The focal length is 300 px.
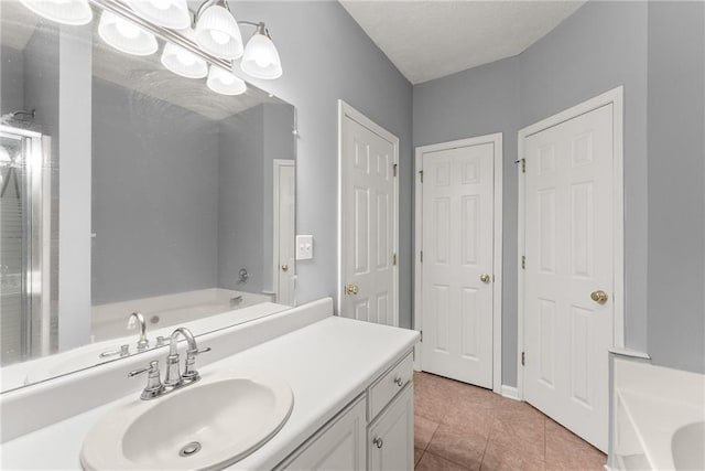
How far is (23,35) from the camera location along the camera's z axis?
0.71 metres

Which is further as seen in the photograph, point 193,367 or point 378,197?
point 378,197

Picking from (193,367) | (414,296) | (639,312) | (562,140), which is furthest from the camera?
(414,296)

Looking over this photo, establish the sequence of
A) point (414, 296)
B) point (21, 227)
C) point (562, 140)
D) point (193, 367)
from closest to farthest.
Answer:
point (21, 227)
point (193, 367)
point (562, 140)
point (414, 296)

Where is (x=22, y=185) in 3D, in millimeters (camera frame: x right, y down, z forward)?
(-789, -119, 707)

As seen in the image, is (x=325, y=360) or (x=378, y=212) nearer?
(x=325, y=360)

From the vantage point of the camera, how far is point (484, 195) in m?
2.40

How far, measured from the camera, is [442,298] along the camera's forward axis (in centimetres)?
261

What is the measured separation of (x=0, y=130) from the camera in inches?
26.5

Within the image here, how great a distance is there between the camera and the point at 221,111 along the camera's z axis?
116 centimetres

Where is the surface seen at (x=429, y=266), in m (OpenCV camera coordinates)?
(0.69, 0.28, 2.66)

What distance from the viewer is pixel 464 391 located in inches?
93.8

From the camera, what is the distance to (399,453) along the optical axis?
119 cm

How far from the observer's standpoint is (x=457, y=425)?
1.95 metres

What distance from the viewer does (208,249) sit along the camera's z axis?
112 centimetres

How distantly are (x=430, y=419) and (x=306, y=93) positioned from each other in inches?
86.0

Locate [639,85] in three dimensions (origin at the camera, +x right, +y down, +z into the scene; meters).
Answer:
(1.46, -0.76, 1.50)

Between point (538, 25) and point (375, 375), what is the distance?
243cm

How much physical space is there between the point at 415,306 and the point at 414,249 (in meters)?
0.52

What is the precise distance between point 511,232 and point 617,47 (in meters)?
1.23

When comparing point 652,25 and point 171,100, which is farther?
point 652,25

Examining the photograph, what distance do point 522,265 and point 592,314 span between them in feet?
1.80

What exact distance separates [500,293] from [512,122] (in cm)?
134
